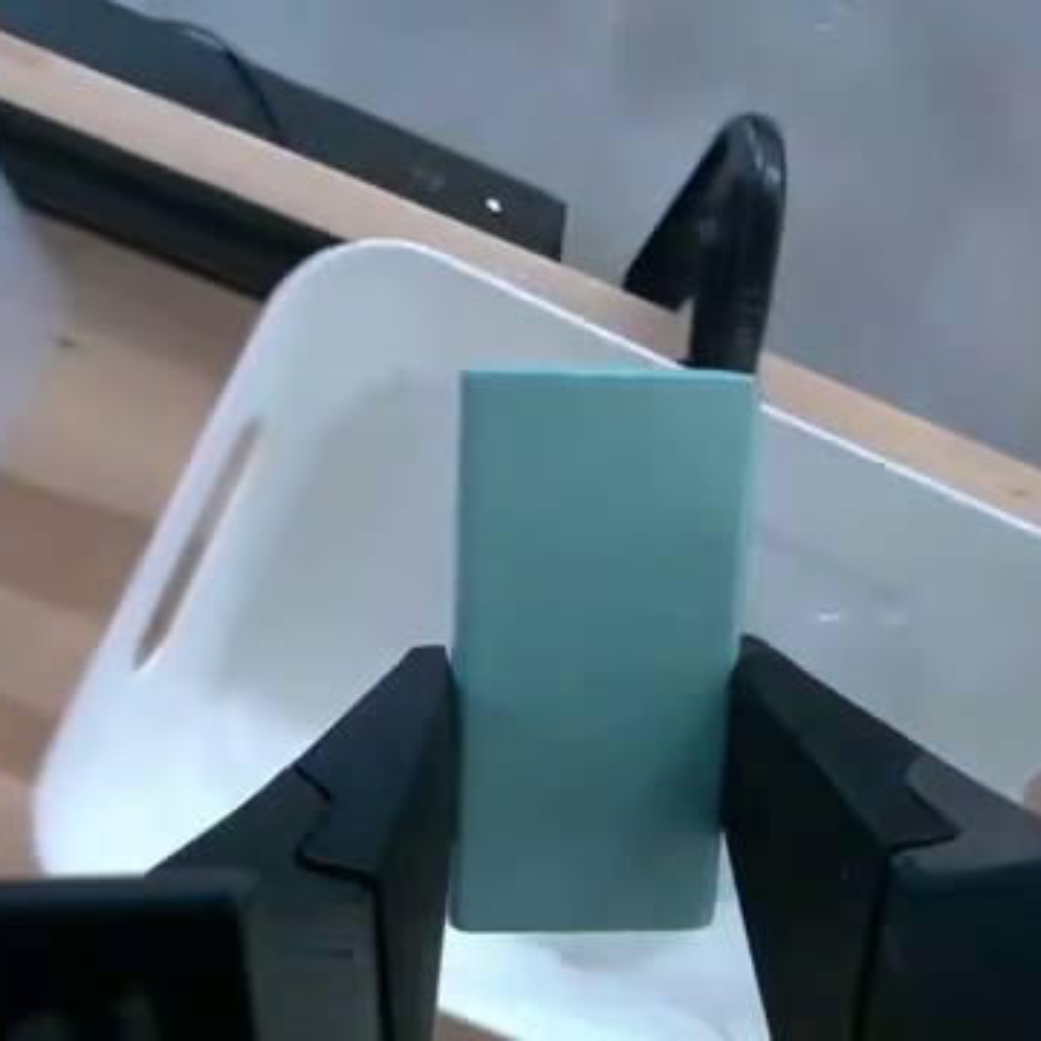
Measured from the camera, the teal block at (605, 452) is 9.3 centimetres away.
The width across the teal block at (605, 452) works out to 2.8 centimetres.
